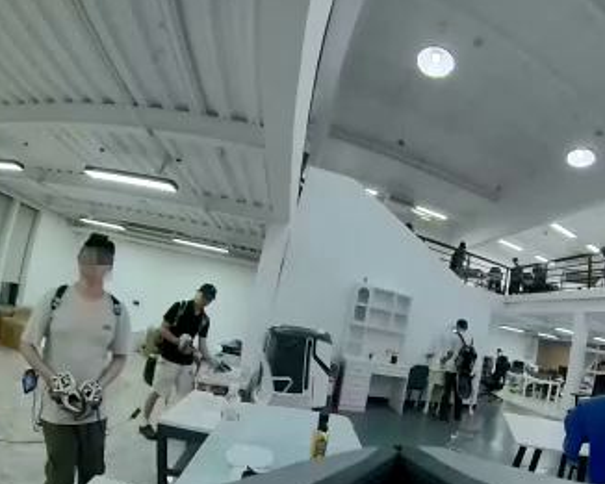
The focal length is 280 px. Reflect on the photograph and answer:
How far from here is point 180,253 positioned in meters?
6.452

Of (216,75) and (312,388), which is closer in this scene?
(216,75)

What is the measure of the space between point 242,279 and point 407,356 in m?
3.912

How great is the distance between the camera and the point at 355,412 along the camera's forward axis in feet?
10.822

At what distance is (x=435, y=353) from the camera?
3.971m

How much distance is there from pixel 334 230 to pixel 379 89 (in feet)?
10.964

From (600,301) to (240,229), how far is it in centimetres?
702.9

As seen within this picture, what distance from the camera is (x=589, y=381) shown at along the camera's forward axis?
3073 mm

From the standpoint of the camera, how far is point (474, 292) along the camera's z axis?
4436 mm

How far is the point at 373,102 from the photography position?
5.949 m

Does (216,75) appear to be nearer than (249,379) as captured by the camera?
Yes

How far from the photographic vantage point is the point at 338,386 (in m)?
3.532

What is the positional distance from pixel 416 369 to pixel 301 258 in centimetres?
242.0

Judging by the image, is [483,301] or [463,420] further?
[483,301]

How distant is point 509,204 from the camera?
6820 mm

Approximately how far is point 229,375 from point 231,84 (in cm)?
252.3

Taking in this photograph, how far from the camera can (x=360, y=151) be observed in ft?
24.509

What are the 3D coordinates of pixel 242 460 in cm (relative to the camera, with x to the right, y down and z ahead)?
(-23.0, 64.3, 71.7)

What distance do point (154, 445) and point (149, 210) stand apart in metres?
4.312

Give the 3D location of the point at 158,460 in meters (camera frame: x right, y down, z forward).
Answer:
(-0.966, 1.213, 1.371)

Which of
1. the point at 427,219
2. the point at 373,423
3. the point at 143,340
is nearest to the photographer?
the point at 373,423

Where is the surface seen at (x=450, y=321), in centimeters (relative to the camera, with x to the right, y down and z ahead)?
(249.7, 132.1, 419.3)

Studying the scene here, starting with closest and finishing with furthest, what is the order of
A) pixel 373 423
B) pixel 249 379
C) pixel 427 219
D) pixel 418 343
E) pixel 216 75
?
pixel 216 75 → pixel 249 379 → pixel 373 423 → pixel 418 343 → pixel 427 219
